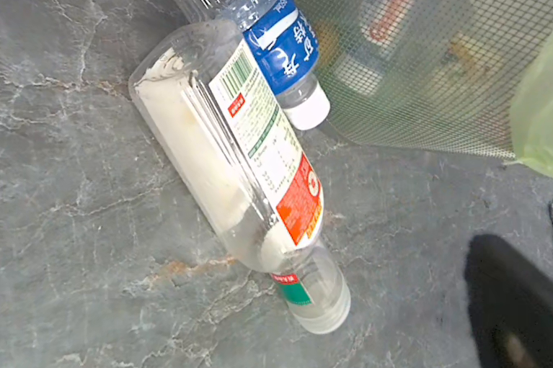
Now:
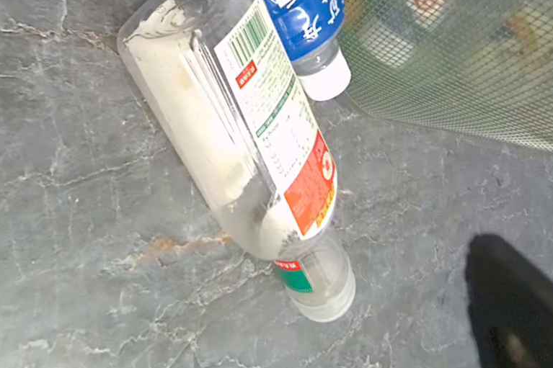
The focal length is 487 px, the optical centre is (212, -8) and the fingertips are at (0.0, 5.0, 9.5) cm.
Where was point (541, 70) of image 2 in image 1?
[484, 87]
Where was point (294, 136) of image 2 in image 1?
[281, 157]
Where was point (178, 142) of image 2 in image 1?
[183, 170]
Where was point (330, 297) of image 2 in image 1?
[327, 308]
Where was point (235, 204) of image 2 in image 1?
[237, 229]
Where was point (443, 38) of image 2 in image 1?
[400, 65]
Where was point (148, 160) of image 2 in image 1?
[159, 191]
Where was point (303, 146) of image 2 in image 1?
[290, 166]
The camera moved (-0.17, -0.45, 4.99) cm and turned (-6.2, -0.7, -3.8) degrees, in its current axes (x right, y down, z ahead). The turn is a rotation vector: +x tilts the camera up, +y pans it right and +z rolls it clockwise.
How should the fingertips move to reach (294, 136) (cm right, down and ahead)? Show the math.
Match in image 1: (281, 157)
Lens distortion: small, but non-square pixels can throw off triangulation
Estimated depth ≈ 22.9 cm
Right of the camera ≈ 3.9 cm
Down from the camera ≈ 6.3 cm
Offset = (right, down, depth) - fingertips = (3.9, 6.3, 22.9) - (0.0, 5.0, 9.5) = (3.9, 1.3, 13.4) cm
If I closed now, would that point be between the fingertips? no
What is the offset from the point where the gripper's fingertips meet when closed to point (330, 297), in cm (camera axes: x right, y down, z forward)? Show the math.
Match in image 1: (327, 308)
Lens distortion: small
Without the rotation = (327, 308) rotated by (6.2, 0.7, 3.8) degrees = (308, 245)
Shift in y = 245 - 297 = -52 px
Pixels from centre = 245 - (-8) = 253 px
Depth = (focal length * move down - pixels from centre * move ahead) / shift = (487 * (-0.45) - 253 * 4.99) / (-52) = (-219.15 - 1262.47) / (-52) = -1481.62 / (-52) = 28.5 cm
Right of the camera ≈ 6.9 cm
Down from the camera ≈ 16.8 cm
Offset = (right, down, depth) - fingertips = (6.9, 16.8, 28.5) - (0.0, 5.0, 9.5) = (6.9, 11.8, 19.0) cm
If I closed now, would that point be between the fingertips? no
